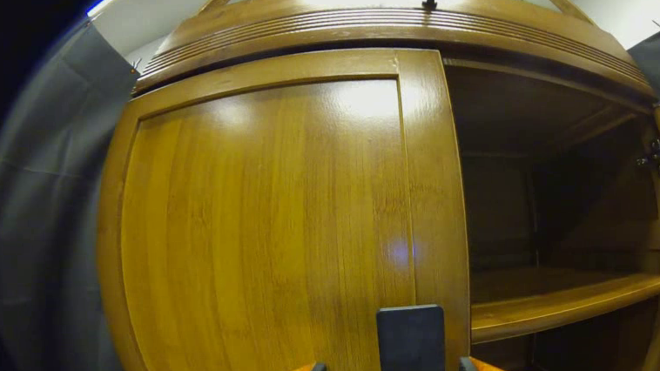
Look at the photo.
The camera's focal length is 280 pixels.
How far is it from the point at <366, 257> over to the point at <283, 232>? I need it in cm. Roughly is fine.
Just about 5 cm.
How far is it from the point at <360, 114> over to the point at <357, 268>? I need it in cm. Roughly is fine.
Just about 11 cm.
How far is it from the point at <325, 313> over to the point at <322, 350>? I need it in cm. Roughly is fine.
Just about 3 cm.
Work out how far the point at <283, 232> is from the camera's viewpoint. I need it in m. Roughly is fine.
The camera is 0.16 m from the point at <283, 232>.
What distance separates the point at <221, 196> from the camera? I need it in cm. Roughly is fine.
17 cm or so.
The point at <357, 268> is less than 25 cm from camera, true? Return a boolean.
true
